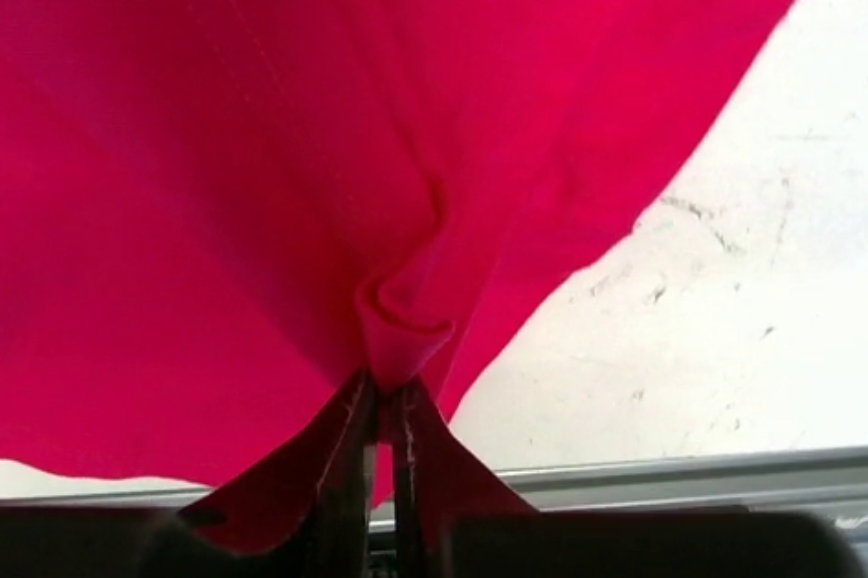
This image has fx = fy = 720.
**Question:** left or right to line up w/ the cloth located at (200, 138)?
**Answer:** Left, no doubt.

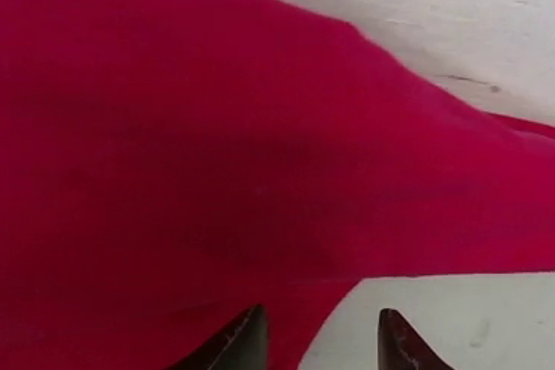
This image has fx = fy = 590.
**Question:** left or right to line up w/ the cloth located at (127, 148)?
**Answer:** Left, no doubt.

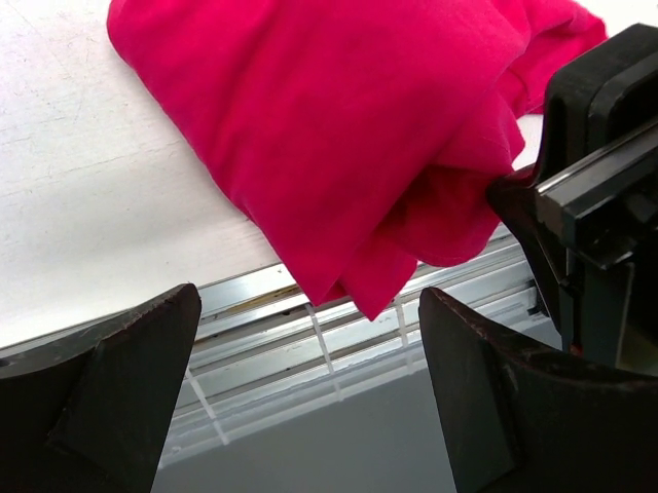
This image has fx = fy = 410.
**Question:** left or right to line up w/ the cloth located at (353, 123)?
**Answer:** Right, no doubt.

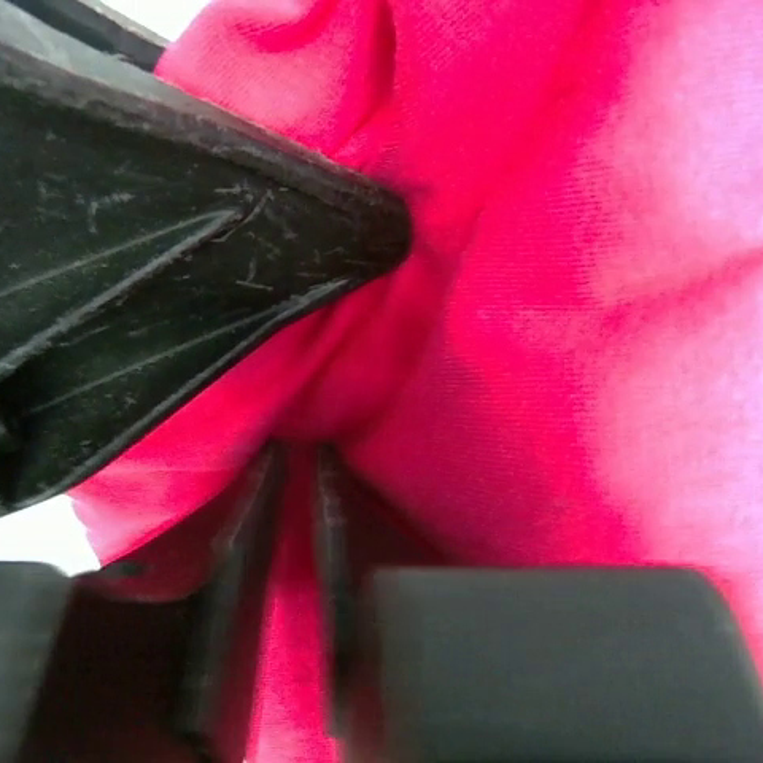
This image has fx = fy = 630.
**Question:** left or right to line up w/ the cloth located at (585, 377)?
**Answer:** Right, no doubt.

